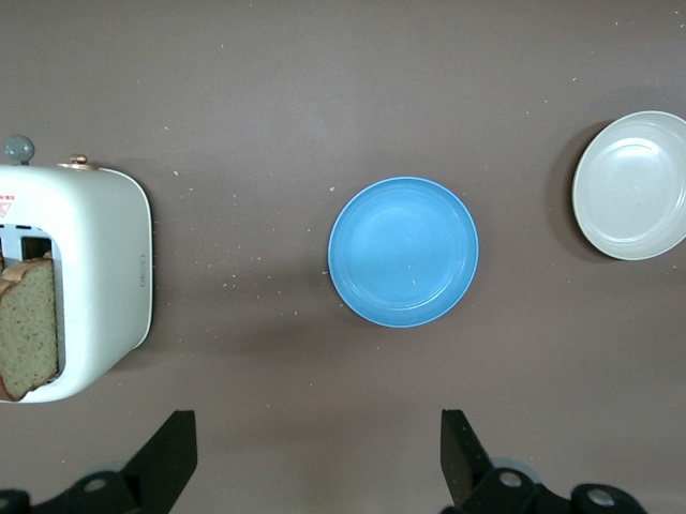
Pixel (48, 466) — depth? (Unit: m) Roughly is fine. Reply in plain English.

Looks like 0.57 m.

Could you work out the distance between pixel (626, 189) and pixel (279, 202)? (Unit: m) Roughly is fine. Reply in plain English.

~0.47 m

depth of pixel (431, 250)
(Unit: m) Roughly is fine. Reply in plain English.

Estimated at 0.56 m.

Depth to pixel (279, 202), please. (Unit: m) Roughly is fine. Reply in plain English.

The depth is 0.54 m.

